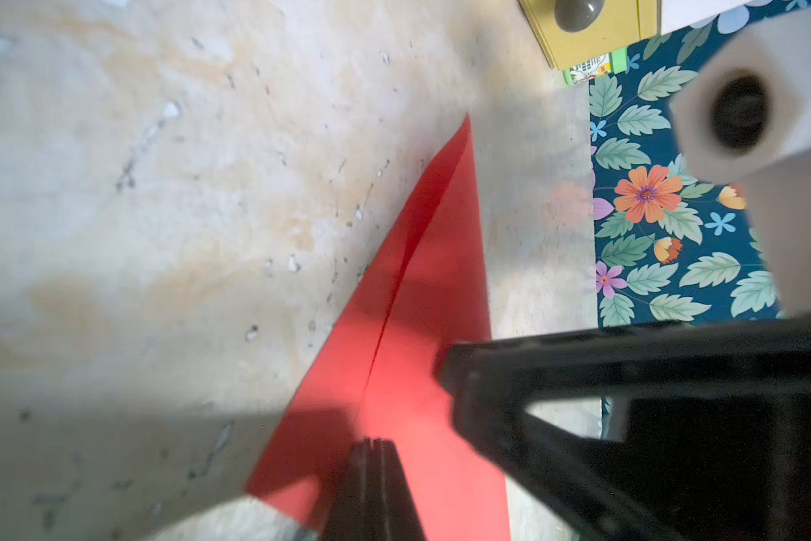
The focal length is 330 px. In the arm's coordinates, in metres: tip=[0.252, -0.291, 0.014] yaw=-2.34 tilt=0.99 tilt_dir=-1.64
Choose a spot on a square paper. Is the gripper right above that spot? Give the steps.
Square paper: pixel (421, 330)
Where the gripper would land: (368, 450)
Offset right in the image ~ 0.025 m
Offset up in the image ~ 0.031 m
Image right, in the arm's axes = (cos(yaw), sin(yaw)) = (cos(-2.34), sin(-2.34)) = (-0.696, -0.718)
Image up, in the arm's axes = (-sin(yaw), cos(yaw)) = (0.718, -0.696)
Move = offset right * image right + offset up * image up = 0.025 * (-0.696, -0.718) + 0.031 * (0.718, -0.696) = (0.005, -0.040) m
Goal = tip + move = (0.252, -0.291) + (0.005, -0.040) = (0.257, -0.331) m
Distance to move = sqrt(0.005**2 + (-0.040)**2) = 0.040 m
Lined up (within 0.02 m)? 0.040 >= 0.02, so no
